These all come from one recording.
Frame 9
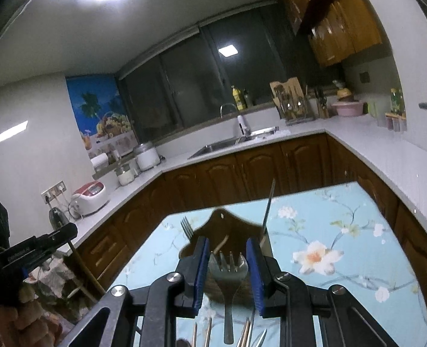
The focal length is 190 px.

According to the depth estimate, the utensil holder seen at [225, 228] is 0.314m from the camera.
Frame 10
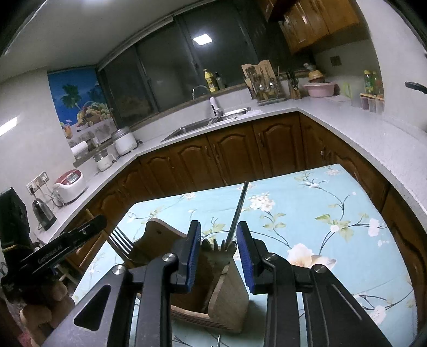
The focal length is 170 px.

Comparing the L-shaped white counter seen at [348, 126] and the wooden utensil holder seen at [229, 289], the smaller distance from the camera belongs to the wooden utensil holder.
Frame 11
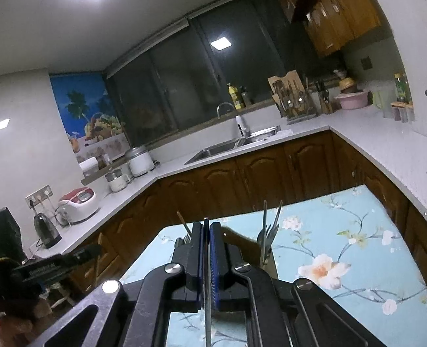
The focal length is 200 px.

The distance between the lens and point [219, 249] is 0.093m.
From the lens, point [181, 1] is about 1.403m away.
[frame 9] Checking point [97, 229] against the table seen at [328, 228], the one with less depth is the table seen at [328, 228].
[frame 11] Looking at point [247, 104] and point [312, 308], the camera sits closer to point [312, 308].
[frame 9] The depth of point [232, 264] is 0.117m.
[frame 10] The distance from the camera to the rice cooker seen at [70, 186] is 0.919m.
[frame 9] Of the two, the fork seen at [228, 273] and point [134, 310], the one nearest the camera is point [134, 310].
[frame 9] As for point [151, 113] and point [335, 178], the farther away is point [151, 113].
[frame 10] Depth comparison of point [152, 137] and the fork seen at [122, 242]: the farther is point [152, 137].
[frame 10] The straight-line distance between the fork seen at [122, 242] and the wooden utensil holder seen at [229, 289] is 0.151m.
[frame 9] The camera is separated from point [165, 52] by 1.961m.
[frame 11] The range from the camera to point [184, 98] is 2.130m.
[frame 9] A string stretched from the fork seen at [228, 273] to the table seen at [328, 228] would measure 0.394m.
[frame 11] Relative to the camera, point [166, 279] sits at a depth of 0.070m.
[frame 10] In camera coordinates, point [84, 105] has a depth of 1.540m.
